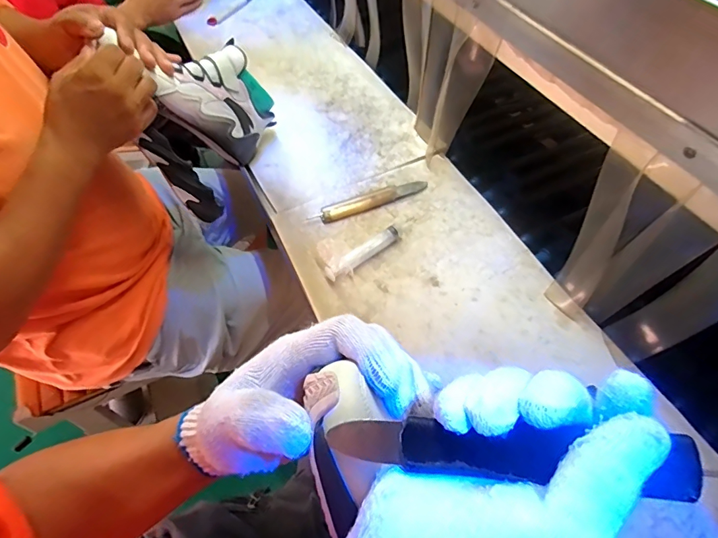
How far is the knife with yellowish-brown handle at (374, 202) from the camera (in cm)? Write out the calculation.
Edge pixels: (309, 219), (424, 181)
Actual span ≈ 18.0 cm
Span in pixels = √((424 - 309)² + (219 - 181)²) = 121 px
Focal length ≈ 440 px
Distance = focal length × actual span / span in pixels = 440 × 18.0 / 121 = 65.5 cm
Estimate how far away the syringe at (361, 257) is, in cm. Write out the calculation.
Edge pixels: (325, 275), (398, 232)
Actual span ≈ 11.4 cm
Span in pixels = √((398 - 325)² + (275 - 232)²) = 85 px
Distance = focal length × actual span / span in pixels = 440 × 11.4 / 85 = 59.0 cm
